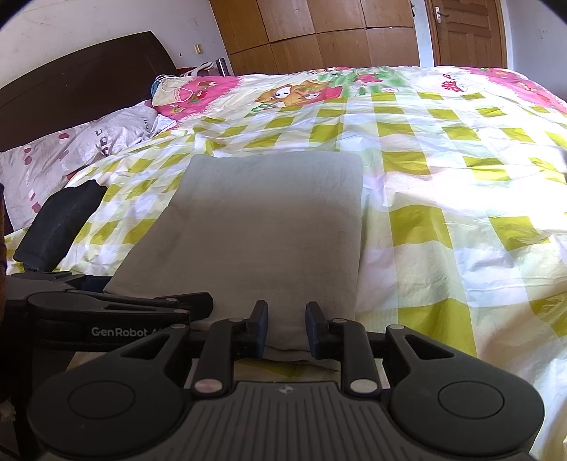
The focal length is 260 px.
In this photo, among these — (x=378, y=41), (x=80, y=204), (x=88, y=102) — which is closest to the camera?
(x=80, y=204)

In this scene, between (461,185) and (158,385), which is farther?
(461,185)

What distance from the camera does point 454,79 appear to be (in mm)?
548

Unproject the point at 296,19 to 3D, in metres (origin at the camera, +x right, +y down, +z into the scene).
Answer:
(0.094, -1.899, 1.611)

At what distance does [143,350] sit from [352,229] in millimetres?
170

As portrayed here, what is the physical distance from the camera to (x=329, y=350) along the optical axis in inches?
3.61

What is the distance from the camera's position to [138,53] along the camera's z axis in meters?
1.008

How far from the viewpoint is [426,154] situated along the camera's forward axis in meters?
0.288

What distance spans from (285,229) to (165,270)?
109 mm

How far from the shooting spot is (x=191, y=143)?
550 mm

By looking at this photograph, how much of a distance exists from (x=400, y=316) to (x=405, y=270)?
0.039 m

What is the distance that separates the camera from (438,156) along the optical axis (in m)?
0.280

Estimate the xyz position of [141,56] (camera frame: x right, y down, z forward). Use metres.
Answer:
(-0.808, -1.058, 1.028)

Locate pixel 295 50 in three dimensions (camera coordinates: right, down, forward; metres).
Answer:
(0.085, -1.689, 1.835)

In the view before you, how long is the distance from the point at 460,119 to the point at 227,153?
421mm

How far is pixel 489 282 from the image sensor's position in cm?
15.1

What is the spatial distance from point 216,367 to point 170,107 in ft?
3.802

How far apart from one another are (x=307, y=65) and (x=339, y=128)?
2.061 m

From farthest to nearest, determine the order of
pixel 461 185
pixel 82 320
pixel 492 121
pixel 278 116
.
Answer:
pixel 278 116, pixel 492 121, pixel 461 185, pixel 82 320

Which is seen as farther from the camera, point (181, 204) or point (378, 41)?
point (378, 41)

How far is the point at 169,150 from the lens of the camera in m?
0.560

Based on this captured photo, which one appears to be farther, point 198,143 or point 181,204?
point 198,143

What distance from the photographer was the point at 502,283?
0.146 meters
